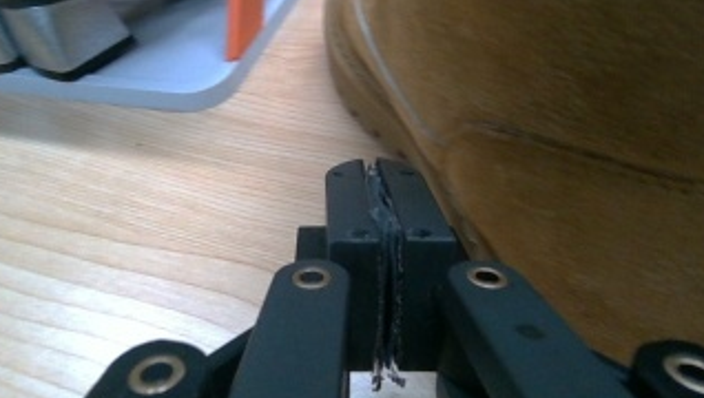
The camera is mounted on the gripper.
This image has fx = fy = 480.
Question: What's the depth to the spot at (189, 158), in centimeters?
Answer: 22.6

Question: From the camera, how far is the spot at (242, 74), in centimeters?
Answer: 25.9

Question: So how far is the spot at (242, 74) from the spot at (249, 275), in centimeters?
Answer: 12.6

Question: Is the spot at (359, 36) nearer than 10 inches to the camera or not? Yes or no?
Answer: Yes.

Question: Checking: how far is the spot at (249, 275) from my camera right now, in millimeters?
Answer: 182

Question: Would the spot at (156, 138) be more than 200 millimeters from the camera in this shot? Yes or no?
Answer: Yes.

